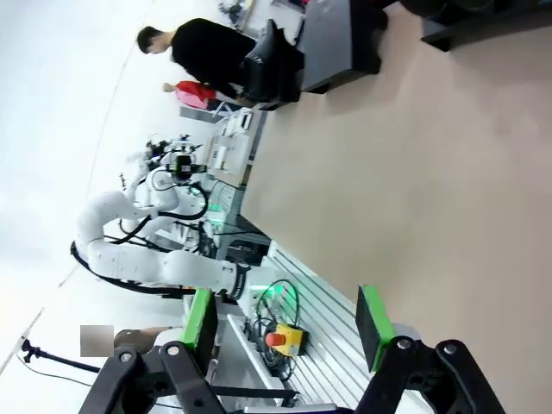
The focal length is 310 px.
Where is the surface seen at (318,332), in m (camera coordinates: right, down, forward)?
(0.109, 0.308, 0.765)

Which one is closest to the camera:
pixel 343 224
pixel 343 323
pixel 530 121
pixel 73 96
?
pixel 530 121

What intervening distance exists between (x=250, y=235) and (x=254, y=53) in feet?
4.712

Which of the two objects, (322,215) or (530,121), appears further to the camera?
(322,215)

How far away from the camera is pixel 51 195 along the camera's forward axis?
3.580m

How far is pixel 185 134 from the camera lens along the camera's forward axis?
404.8cm

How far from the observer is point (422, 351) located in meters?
0.093

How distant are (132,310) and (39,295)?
125.4 cm

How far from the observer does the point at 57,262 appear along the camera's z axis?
3827mm

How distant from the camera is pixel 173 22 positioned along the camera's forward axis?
11.738ft

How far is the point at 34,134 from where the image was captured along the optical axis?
10.755ft

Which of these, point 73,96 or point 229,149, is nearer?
point 229,149

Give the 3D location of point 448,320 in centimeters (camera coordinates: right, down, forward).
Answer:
(19.0, 11.8, 29.6)

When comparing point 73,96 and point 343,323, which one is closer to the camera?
point 343,323

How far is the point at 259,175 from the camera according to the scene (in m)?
1.110

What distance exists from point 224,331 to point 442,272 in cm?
114.8

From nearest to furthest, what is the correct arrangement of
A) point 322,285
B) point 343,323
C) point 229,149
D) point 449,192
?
point 449,192, point 343,323, point 322,285, point 229,149

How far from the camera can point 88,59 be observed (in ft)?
10.821

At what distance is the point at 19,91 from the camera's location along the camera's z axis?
301.5cm

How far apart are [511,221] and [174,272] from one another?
2.894ft

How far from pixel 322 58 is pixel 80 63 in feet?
13.633

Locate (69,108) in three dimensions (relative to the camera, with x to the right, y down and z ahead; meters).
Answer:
(-2.776, -1.407, 3.381)

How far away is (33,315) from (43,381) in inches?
41.13
